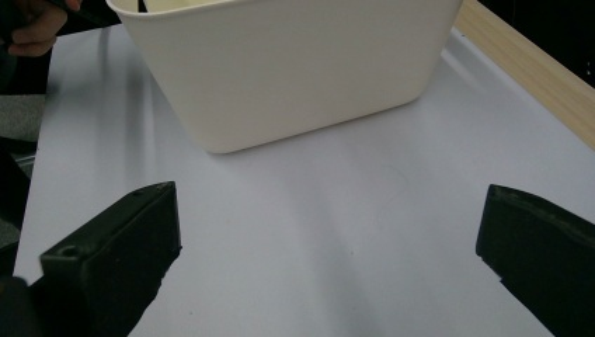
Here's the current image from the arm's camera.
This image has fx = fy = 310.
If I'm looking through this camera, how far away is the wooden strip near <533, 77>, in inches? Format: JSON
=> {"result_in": 13.4}
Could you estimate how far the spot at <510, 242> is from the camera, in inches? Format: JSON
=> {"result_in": 3.0}
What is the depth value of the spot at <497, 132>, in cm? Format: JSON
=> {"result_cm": 29.2}
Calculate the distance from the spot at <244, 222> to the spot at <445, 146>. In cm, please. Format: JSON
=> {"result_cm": 19.7}
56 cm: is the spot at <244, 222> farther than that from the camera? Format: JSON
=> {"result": false}
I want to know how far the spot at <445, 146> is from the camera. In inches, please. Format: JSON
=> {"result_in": 11.3}
